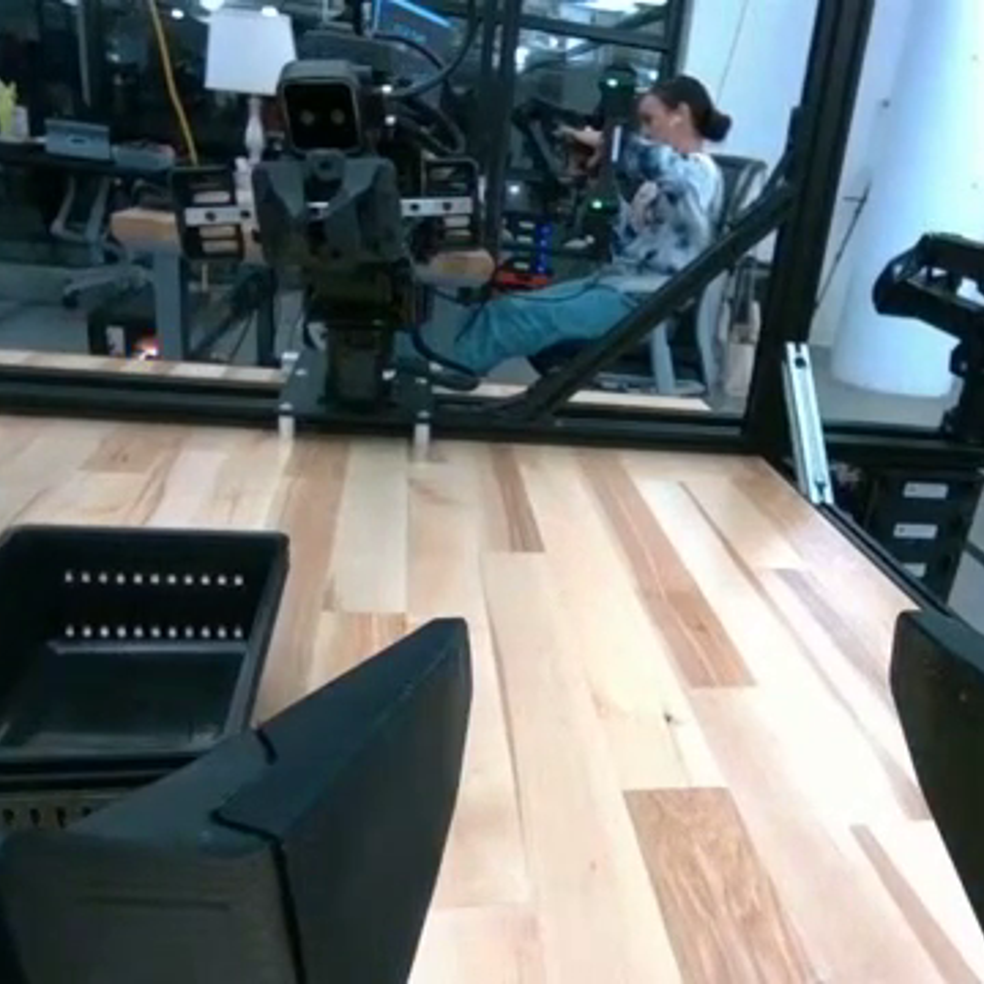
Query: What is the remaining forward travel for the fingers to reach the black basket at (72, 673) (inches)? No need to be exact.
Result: 9
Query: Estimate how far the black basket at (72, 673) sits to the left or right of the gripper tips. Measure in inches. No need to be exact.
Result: 9 to the left
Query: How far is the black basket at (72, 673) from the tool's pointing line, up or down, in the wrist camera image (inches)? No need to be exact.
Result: 6 down
